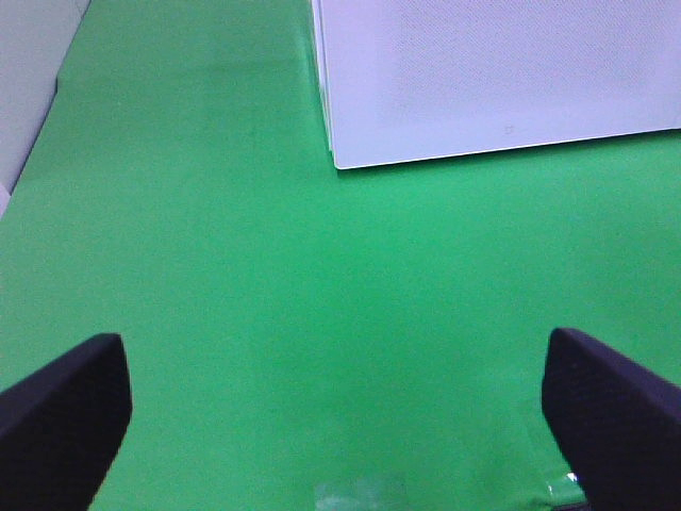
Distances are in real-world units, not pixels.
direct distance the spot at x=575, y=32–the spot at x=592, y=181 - 14.4 centimetres
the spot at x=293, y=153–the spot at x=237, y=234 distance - 12.5 centimetres
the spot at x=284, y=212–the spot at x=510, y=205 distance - 21.9 centimetres
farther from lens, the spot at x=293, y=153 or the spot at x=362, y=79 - the spot at x=293, y=153
